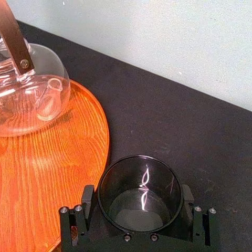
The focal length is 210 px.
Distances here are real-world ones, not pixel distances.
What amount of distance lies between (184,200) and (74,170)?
0.424 feet

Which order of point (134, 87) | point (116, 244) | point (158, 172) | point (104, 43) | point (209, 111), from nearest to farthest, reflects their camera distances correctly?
point (116, 244) < point (158, 172) < point (209, 111) < point (134, 87) < point (104, 43)

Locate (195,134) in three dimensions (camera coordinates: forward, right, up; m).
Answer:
(0.268, 0.091, -0.011)

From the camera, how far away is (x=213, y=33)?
277mm

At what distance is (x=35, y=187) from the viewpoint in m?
0.22

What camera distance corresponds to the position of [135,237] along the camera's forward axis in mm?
122

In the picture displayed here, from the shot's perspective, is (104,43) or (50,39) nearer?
(104,43)

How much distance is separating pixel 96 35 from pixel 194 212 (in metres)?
0.40

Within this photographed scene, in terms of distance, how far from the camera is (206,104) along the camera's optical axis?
30.9 cm

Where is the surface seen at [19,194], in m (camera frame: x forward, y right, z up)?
(0.218, -0.113, -0.073)

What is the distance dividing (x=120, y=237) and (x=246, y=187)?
6.25 inches

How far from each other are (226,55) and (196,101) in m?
0.07

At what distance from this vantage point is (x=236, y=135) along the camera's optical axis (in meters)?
0.26

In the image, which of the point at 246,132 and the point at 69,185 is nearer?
the point at 69,185

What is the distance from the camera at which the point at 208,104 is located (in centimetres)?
31.0

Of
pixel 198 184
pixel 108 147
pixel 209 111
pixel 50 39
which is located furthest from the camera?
pixel 50 39

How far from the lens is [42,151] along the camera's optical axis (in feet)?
0.84

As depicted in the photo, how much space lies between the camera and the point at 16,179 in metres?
0.23

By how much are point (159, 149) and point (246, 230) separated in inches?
4.71

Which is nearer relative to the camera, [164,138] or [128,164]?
[128,164]

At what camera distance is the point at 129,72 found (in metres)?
0.38

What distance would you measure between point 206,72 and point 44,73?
9.09 inches

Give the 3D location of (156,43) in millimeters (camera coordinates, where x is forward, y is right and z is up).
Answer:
(345, 51, 138)
